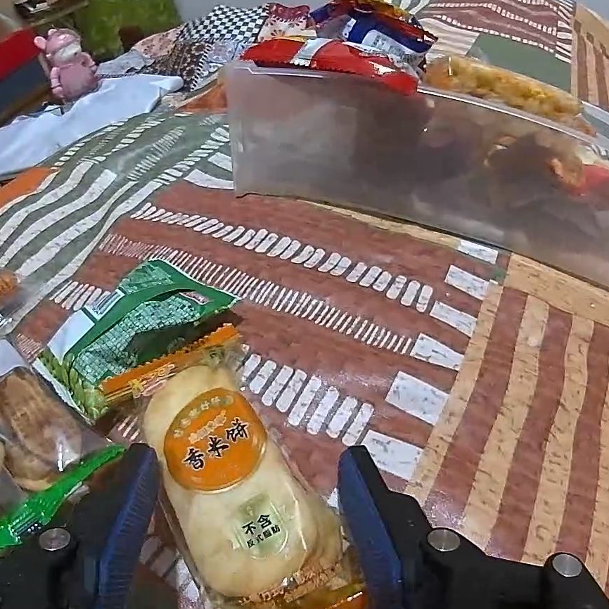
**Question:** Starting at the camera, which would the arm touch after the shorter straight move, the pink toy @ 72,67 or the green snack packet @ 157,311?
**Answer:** the green snack packet

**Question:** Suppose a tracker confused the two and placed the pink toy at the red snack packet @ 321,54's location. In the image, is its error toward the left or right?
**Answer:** right

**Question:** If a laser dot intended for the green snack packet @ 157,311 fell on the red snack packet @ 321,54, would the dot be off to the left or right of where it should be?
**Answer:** right

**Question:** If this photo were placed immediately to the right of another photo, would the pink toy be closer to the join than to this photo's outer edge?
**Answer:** yes

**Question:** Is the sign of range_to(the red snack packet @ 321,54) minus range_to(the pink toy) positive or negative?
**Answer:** negative

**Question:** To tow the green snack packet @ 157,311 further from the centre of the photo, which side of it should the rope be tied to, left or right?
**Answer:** left

